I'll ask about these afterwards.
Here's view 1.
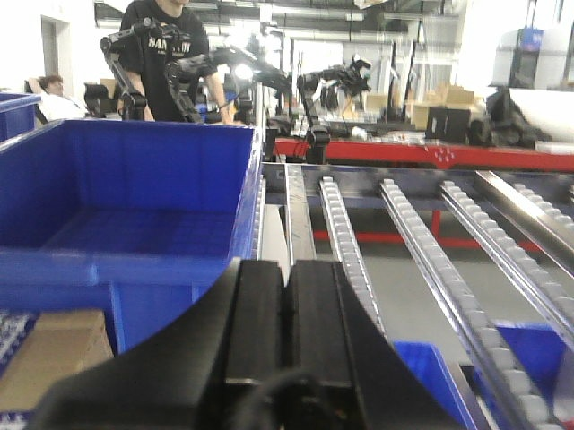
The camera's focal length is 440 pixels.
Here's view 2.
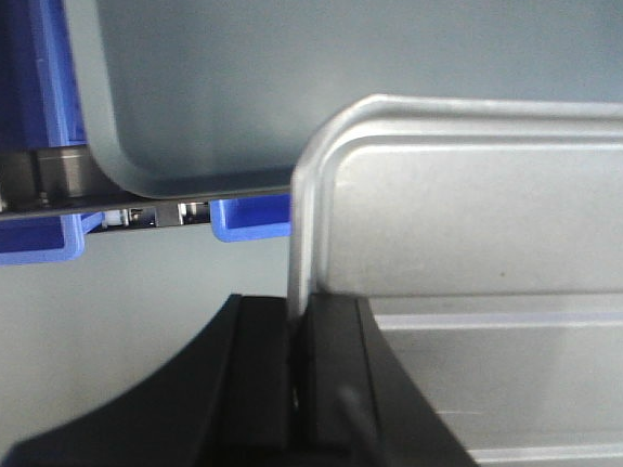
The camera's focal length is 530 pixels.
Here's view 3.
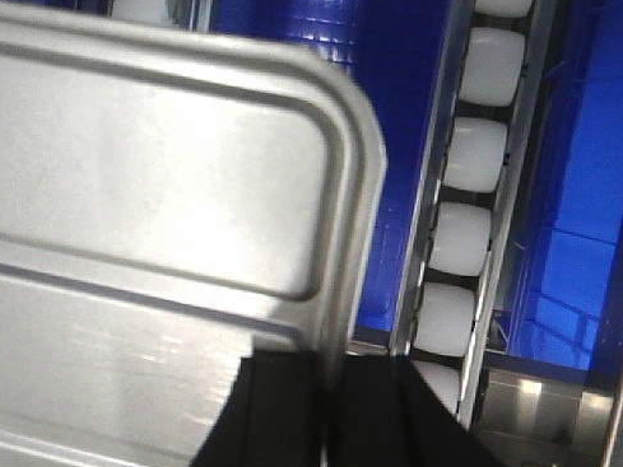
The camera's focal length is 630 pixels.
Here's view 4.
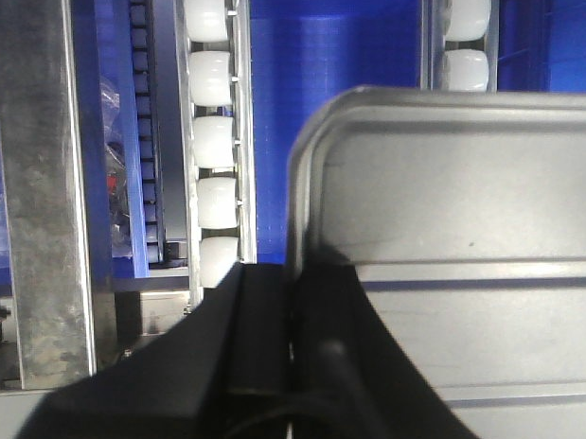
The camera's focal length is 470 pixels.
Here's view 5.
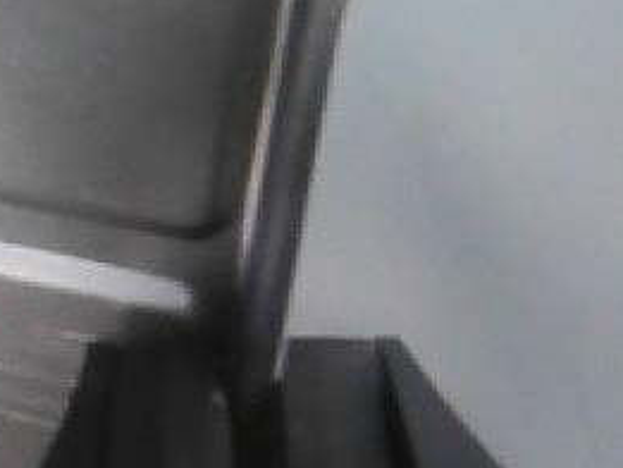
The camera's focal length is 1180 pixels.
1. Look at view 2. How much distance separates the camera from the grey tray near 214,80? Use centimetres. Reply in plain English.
About 25.2cm from the camera.
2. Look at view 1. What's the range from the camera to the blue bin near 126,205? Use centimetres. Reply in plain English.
I'd say 80.3cm.
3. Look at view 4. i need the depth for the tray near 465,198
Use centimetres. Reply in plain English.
12.2cm.
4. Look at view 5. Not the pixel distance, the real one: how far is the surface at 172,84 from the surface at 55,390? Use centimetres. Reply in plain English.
Somewhere around 3.8cm.
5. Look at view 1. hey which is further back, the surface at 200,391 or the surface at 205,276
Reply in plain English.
The surface at 205,276.
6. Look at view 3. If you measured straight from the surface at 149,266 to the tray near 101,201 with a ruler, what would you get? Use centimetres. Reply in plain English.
Estimated: 1.6cm.
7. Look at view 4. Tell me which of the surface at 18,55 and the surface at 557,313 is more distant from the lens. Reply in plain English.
Probably the surface at 18,55.
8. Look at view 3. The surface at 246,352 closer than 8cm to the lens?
No.
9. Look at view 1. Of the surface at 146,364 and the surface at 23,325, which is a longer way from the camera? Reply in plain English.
The surface at 23,325 is further away.
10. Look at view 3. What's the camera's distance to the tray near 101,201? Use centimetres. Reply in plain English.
Somewhere near 12.6cm.
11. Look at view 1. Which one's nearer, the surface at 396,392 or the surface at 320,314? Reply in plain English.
The surface at 396,392 sits closer.
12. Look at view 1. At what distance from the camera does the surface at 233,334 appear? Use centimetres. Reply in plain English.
It's 8.9cm away.
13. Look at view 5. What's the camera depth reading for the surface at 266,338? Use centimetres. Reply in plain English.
I'd estimate 11.1cm.
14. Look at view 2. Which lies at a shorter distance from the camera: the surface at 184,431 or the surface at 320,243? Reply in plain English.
The surface at 184,431 is in front.
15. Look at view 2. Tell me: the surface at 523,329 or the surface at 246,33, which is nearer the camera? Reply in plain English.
That would be the surface at 523,329.
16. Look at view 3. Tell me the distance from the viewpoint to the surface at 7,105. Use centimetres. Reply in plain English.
12.5cm, roughly.
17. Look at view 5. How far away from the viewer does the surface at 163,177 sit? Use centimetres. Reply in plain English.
Approximately 11.9cm.
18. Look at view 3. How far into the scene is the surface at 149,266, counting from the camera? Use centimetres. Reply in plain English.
12.7cm or so.
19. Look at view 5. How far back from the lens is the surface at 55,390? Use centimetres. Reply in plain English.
I'd say 13.0cm.
